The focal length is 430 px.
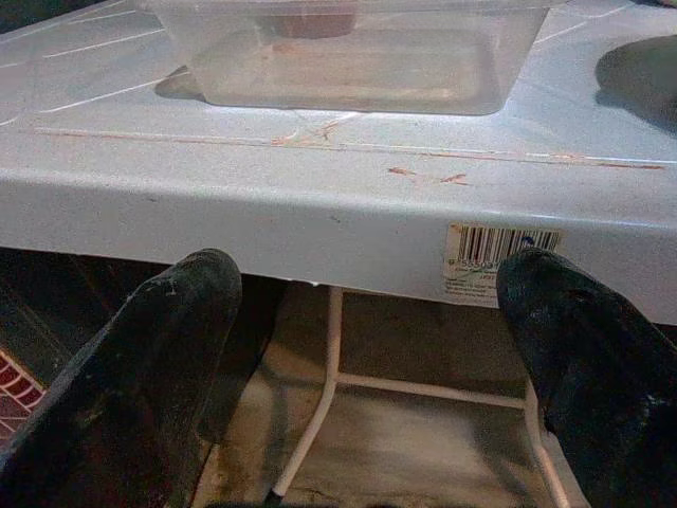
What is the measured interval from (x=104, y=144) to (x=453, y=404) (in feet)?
2.861

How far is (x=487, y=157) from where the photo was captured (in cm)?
16.0

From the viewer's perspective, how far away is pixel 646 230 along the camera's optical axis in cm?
12.4

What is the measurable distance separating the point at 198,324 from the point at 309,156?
0.105 m

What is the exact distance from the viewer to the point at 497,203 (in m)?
0.137

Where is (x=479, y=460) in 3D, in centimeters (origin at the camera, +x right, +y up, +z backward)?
(26.2, -39.7, -81.8)

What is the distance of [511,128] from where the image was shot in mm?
175

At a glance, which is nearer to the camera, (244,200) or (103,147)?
(244,200)

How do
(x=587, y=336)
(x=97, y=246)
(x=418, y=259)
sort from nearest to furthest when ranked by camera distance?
(x=587, y=336), (x=418, y=259), (x=97, y=246)

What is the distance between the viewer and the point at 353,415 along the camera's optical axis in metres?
0.903

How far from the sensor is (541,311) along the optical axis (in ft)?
0.270

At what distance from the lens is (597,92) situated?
0.640 feet

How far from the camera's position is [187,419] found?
7.5cm

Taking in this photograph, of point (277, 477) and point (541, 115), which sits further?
point (277, 477)

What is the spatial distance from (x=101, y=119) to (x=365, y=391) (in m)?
0.837

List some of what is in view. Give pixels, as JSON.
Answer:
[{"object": "barcode sticker", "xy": [499, 252]}]

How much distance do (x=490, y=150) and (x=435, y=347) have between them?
0.895m

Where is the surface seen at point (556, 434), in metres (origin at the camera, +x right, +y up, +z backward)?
(0.039, -0.033, -0.078)
